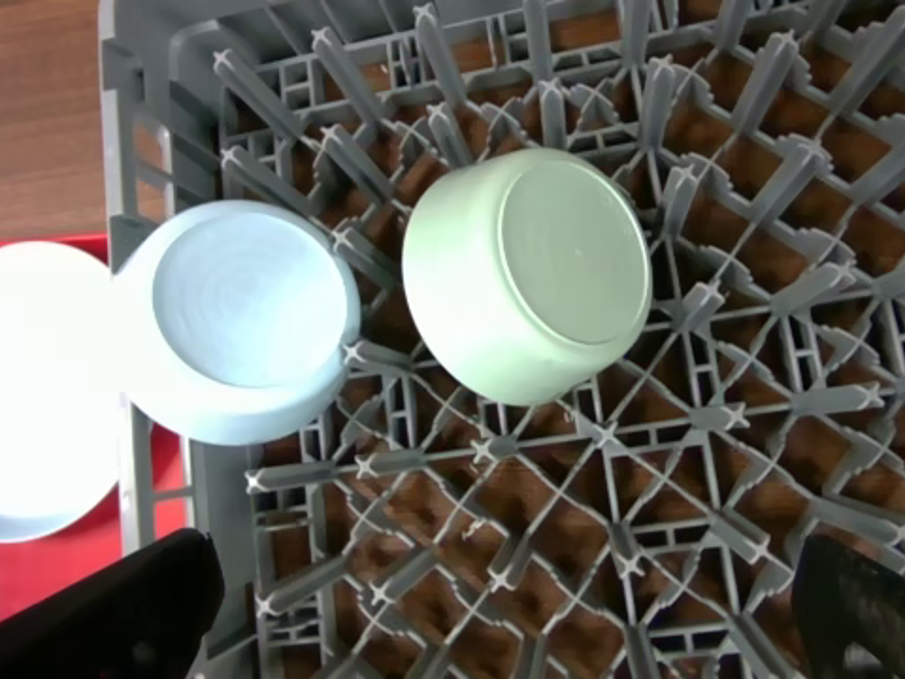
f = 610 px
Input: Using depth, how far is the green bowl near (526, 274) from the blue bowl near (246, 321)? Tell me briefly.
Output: Somewhere around 125 mm.
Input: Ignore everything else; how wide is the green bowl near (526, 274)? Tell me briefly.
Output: Approximately 112 mm.
